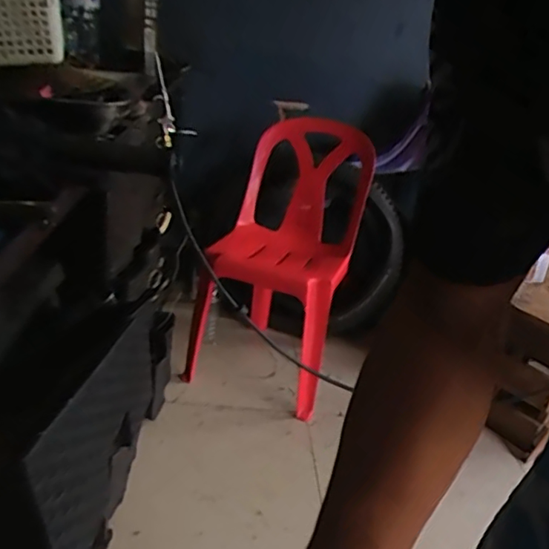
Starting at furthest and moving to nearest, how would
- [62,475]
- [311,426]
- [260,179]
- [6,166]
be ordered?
[260,179]
[311,426]
[6,166]
[62,475]

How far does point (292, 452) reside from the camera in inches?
61.52

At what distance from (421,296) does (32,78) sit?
52.9 cm

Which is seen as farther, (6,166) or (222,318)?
(222,318)

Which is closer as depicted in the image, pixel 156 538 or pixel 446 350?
pixel 446 350

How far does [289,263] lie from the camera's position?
179.1cm

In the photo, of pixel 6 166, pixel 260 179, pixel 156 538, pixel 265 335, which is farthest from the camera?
pixel 265 335

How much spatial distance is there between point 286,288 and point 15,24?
4.015 ft

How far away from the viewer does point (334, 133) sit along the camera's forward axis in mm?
1844

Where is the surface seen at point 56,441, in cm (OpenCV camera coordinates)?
(-16.4, 12.5, 43.3)

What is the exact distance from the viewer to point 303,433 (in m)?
1.637

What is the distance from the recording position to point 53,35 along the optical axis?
2.208 ft

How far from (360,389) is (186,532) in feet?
3.451

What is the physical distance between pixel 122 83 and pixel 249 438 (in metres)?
1.090

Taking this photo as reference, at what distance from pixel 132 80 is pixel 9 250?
1.613 ft

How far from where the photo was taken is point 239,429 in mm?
1648

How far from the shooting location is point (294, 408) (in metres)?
1.756

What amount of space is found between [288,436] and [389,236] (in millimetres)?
792

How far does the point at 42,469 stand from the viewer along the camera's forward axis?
411 millimetres

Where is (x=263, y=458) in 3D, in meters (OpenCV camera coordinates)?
(-0.029, 0.490, 1.530)

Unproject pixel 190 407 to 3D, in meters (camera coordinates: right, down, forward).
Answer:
(-0.245, 0.388, 1.679)

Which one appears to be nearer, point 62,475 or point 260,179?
point 62,475

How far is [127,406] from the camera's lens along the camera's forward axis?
58.8 cm
